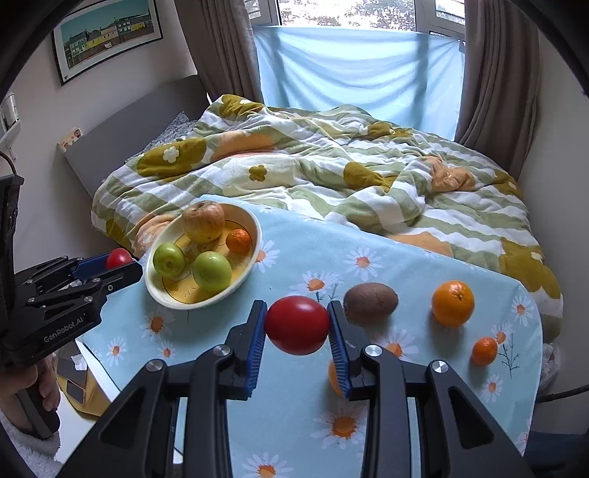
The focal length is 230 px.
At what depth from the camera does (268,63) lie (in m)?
1.15

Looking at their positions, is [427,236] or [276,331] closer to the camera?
[276,331]

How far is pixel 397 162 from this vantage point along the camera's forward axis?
29.67 inches

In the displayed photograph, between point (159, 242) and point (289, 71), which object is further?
point (289, 71)

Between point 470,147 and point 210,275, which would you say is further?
point 470,147

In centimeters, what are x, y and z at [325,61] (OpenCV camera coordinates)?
(19.5, -118.4, 103.4)

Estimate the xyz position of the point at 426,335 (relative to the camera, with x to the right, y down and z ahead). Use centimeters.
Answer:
(16.4, 10.5, 23.3)

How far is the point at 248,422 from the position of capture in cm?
19.6

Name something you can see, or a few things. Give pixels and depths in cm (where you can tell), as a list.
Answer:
- small tangerine (484, 351)
- kiwi (370, 299): 23.9 cm
- bowl (254, 224): 33.4 cm

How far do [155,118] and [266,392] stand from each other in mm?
1528

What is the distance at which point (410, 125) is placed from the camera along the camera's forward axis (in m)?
1.13

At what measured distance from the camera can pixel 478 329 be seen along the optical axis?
0.718ft

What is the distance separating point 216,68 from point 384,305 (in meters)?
1.65

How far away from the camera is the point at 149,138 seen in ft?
3.41

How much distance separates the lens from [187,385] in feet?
0.20

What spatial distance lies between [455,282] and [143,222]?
3.116 ft

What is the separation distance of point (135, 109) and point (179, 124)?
32.7cm

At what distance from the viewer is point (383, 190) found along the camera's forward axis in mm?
580
